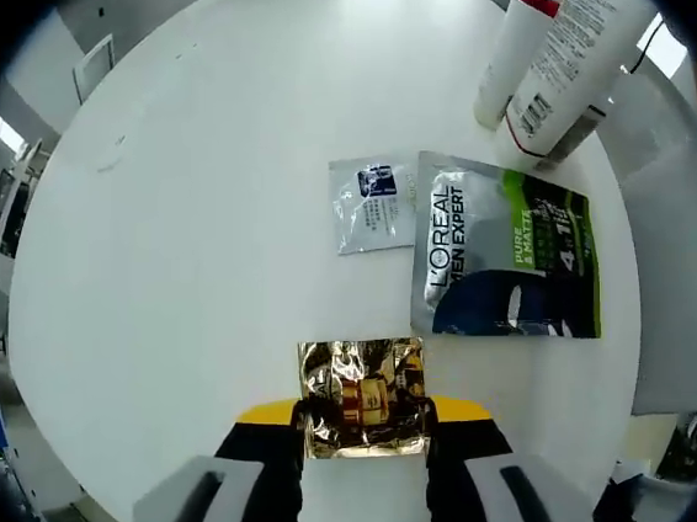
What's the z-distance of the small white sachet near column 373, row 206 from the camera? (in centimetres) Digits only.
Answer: 15.2
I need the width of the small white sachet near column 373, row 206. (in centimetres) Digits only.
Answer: 5.1
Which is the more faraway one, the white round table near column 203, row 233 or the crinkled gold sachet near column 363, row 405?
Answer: white round table
